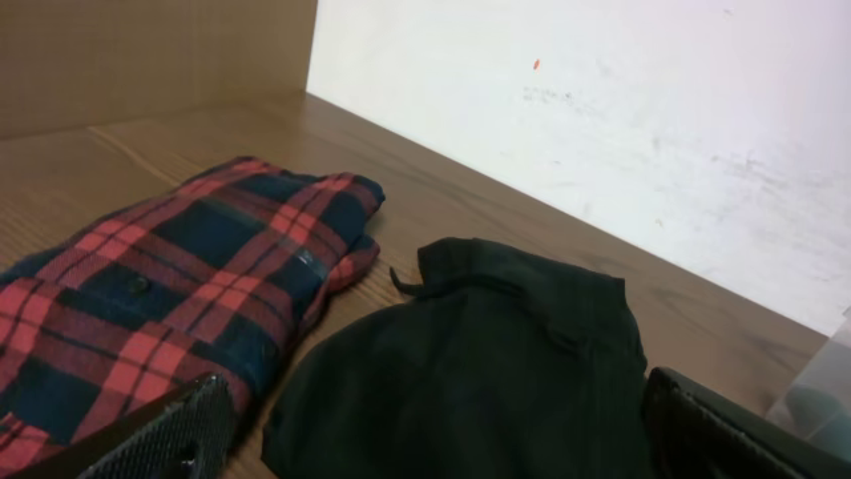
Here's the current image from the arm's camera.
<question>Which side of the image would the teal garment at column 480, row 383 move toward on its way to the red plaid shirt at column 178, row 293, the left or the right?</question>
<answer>left</answer>
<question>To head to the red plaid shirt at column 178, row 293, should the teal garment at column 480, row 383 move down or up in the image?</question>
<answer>up</answer>
